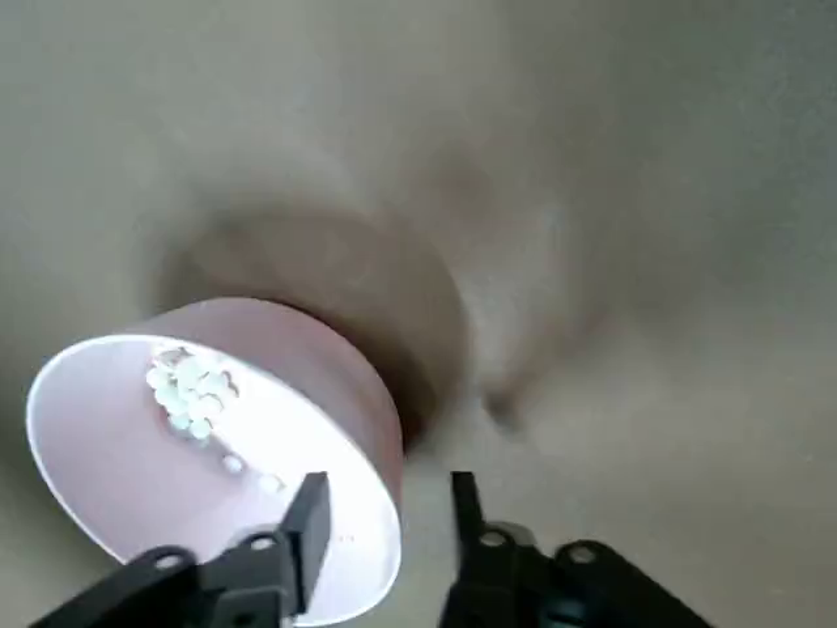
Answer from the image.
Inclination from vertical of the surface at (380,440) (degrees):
10 degrees
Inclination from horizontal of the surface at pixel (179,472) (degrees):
71 degrees
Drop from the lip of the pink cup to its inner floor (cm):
4.4 centimeters
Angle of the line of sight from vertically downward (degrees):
31 degrees
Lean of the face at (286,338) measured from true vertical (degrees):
12 degrees
